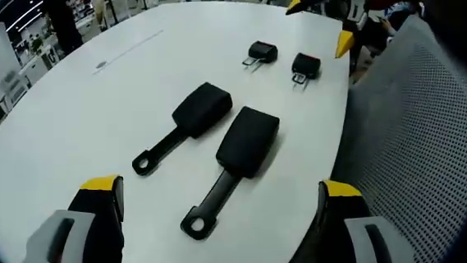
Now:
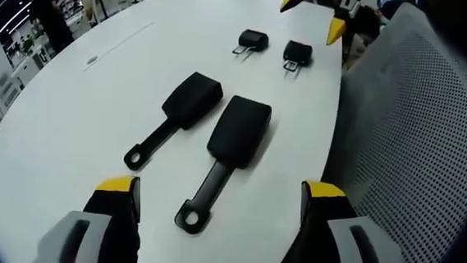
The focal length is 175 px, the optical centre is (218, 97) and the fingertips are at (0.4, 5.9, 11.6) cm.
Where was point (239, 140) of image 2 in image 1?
[247, 151]
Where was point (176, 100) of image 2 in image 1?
[186, 109]
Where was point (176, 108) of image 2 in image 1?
[186, 117]
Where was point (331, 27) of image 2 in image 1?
[339, 40]
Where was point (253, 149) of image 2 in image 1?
[260, 159]
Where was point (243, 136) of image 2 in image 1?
[252, 147]
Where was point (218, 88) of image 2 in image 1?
[228, 98]
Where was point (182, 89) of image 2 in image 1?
[192, 98]
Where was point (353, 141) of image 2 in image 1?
[357, 154]
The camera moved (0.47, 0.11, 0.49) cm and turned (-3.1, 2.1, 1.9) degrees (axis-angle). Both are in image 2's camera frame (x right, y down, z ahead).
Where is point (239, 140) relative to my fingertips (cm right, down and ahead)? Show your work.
In image 1: (247, 151)
Lens distortion: small
Corrected for the turn = (247, 151) rotated by (3.1, -2.1, -1.9) degrees = (242, 140)
Disparity in x = 242 − 239 = 3 px, too small to triangulate
Estimated depth ≈ 17.4 cm
Right of the camera ≈ 2.1 cm
Down from the camera ≈ 4.5 cm
From the fingertips = (right, down, depth) − fingertips = (2.1, 4.5, 17.4) − (0.4, 5.9, 11.6) = (1.7, -1.4, 5.8) cm
Between the fingers? no
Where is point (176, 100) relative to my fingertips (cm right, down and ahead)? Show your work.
In image 1: (186, 109)
Lens distortion: small
Corrected for the turn = (186, 109) rotated by (3.1, -2.1, -1.9) degrees = (180, 101)
Disparity in x = 180 − 176 = 4 px, too small to triangulate
Estimated depth ≈ 22.3 cm
Right of the camera ≈ -5.6 cm
Down from the camera ≈ 0.5 cm
From the fingertips = (right, down, depth) − fingertips = (-5.6, 0.5, 22.3) − (0.4, 5.9, 11.6) = (-6.0, -5.4, 10.7) cm
Between the fingers? no
